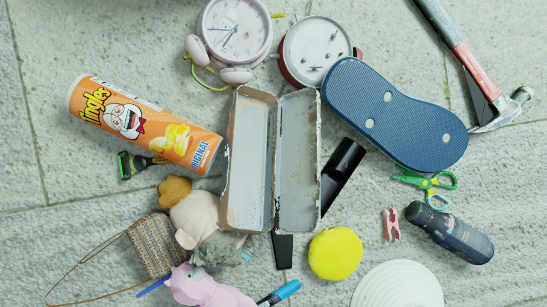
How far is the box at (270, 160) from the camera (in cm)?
55.3
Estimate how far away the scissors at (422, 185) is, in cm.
67.9
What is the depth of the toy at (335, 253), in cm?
64.3
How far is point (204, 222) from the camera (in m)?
0.539
